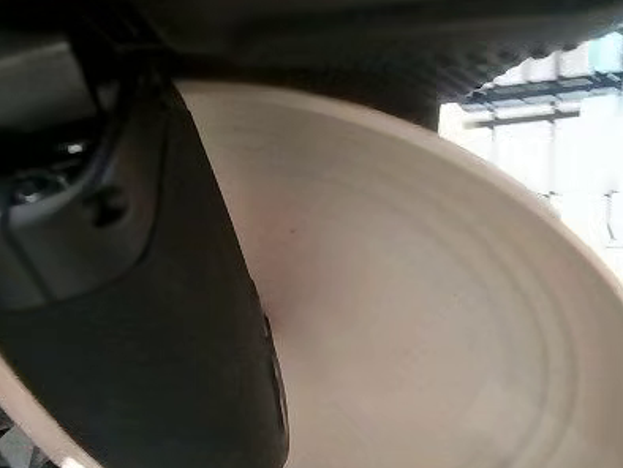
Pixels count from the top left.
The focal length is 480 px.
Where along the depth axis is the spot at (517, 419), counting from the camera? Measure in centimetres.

13.5 centimetres

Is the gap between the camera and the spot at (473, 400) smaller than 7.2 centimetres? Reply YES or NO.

NO

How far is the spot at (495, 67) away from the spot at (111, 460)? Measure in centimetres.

9.0 centimetres

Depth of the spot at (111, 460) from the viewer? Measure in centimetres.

8.2 centimetres

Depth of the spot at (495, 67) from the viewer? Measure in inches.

2.7 inches

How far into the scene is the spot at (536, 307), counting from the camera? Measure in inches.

4.7 inches

